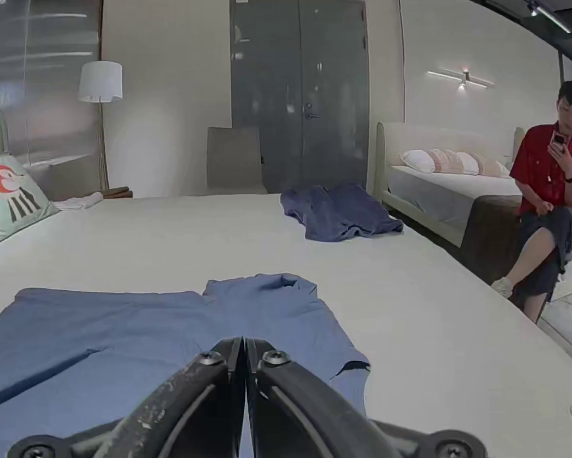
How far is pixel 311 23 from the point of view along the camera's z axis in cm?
243.9

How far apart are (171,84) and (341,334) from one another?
280.6 cm

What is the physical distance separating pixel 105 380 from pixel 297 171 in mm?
2789

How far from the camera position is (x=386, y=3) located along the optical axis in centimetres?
243.4

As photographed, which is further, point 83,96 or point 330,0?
point 330,0

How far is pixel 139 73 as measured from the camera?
7.573 ft

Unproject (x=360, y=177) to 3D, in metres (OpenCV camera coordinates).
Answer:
(0.822, -0.561, 3.057)

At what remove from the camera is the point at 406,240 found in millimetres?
796

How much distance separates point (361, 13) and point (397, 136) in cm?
140.8

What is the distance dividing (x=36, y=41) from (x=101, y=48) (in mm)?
1072

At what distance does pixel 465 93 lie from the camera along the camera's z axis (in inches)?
112.27

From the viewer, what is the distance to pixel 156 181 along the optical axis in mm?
2659

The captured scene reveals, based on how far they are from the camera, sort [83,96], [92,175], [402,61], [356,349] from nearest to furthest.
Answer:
[356,349]
[83,96]
[92,175]
[402,61]

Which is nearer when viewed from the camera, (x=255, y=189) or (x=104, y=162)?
(x=255, y=189)

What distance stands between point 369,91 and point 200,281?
289.7 centimetres

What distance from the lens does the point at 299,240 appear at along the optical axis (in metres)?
0.777

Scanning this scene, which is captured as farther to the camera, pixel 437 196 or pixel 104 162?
pixel 104 162

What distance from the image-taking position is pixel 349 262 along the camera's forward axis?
0.659 meters

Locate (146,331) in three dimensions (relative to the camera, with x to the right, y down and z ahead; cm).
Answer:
(-21.1, 16.0, 38.7)

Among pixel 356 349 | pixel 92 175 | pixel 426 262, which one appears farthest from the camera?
pixel 92 175

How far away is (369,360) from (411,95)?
3.195m

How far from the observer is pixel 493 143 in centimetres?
292.7

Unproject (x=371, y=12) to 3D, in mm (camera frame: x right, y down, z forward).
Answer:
(1009, -2317, 2457)
